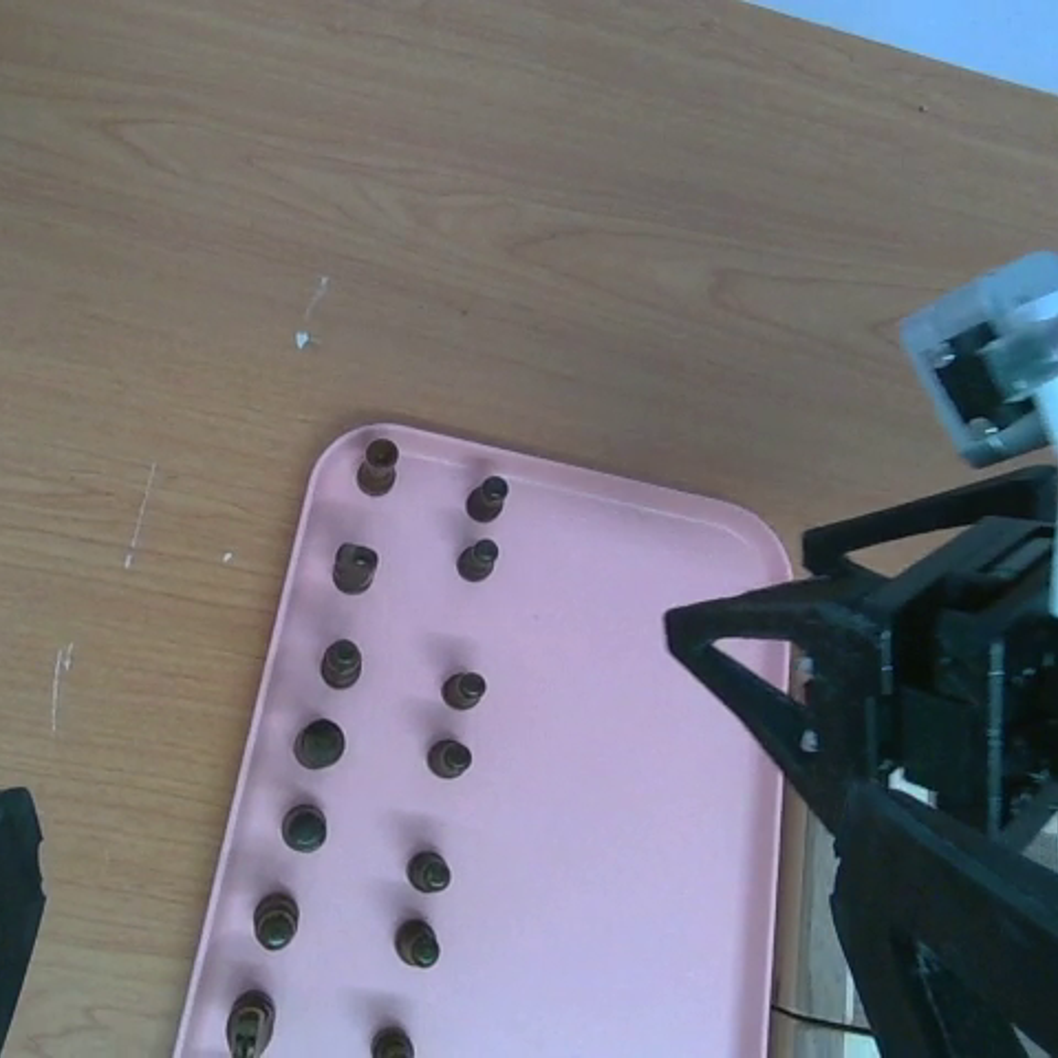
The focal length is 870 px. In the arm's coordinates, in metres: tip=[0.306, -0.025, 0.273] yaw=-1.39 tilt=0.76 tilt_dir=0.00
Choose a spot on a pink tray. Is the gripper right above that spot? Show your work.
Pink tray: at (605, 836)
Spot straight below the gripper: (328, 818)
Gap right in the picture ≈ 0.113 m
Gap up in the picture ≈ -0.007 m
Picture right, in the arm's axes = (cos(yaw), sin(yaw)) = (cos(-1.39), sin(-1.39)) = (0.180, -0.984)
Picture up, in the arm's axes = (-sin(yaw), cos(yaw)) = (0.984, 0.180)
Move = gap right * picture right + gap up * picture up = 0.113 * (0.180, -0.984) + (-0.007) * (0.984, 0.180) = (0.013, -0.112) m
Goal = tip + move = (0.306, -0.025) + (0.013, -0.112) = (0.319, -0.137) m
Length of the move = sqrt(0.013^2 + (-0.112)^2) = 0.113 m
Lined up (within 0.02 m)? 0.113 >= 0.02, so no
